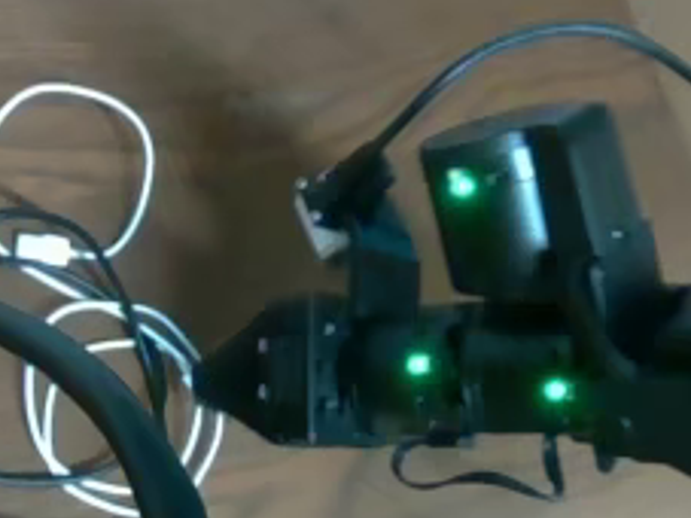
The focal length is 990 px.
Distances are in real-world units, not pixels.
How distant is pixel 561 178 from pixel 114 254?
10.13 inches

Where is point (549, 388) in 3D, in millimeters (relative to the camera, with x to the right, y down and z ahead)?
(75, 49, 374)

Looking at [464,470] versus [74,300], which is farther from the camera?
[464,470]

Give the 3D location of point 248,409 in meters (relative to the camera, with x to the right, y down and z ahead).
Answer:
(-0.043, 0.067, 0.429)

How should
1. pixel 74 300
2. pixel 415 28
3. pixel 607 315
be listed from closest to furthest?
1. pixel 607 315
2. pixel 74 300
3. pixel 415 28

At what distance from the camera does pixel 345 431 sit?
418mm

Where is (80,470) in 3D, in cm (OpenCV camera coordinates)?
(-12.8, 10.2, 46.0)

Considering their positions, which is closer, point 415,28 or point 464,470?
point 464,470

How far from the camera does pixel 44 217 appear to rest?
0.493m

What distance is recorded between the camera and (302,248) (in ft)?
1.994

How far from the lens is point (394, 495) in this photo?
587mm

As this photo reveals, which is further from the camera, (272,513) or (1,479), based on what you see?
(272,513)

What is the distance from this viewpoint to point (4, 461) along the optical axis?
0.438m

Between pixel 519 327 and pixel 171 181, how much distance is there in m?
0.248

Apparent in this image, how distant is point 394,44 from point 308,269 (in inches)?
8.50

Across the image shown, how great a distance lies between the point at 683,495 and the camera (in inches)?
31.04

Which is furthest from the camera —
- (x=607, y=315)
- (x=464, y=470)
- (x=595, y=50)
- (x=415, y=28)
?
(x=595, y=50)

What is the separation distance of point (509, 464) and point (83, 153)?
0.346m

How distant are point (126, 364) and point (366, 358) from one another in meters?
0.146

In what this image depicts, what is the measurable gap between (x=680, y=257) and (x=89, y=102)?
0.576 m

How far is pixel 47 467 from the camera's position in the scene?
0.450m

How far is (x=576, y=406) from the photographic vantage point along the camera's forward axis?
0.373 meters

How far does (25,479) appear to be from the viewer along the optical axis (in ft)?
1.438
